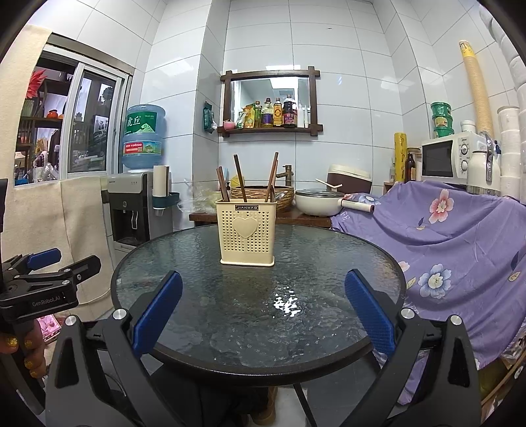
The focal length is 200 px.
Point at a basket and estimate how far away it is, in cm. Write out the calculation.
Pixel: (247, 237)
Edges: (219, 232), (274, 232)
Apparent span = 274 − 219 = 55 px
Actual span ≈ 13.2 cm
Depth = focal length × actual span ÷ apparent span = 200 × 13.2 ÷ 55 = 48.0 cm
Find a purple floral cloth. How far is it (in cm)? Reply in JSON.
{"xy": [426, 220], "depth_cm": 70.3}
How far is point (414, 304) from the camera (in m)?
0.522
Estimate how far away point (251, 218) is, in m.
0.461
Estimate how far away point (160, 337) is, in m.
0.222
